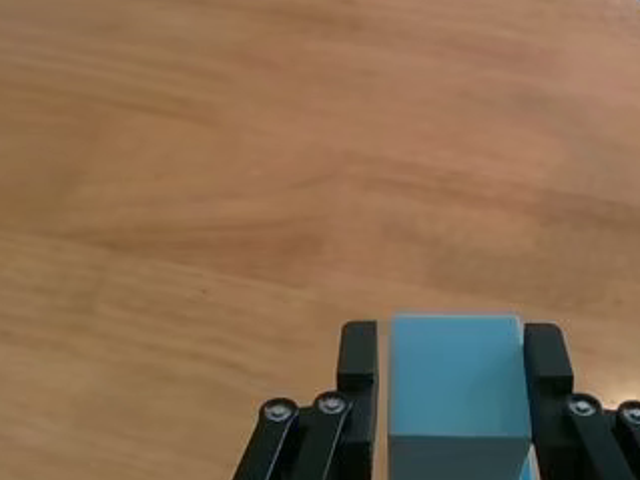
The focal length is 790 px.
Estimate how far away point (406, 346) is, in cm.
17.2
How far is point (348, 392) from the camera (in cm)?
15.5
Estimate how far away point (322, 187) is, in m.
0.329
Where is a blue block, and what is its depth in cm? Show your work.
Location: (458, 382)
Edge pixels: (390, 406), (526, 406)
Span in the image = 526 - 390 = 136 px
Actual span ≈ 2.8 cm
Depth = focal length * actual span / span in the image = 790 * 2.8 / 136 = 16.3 cm
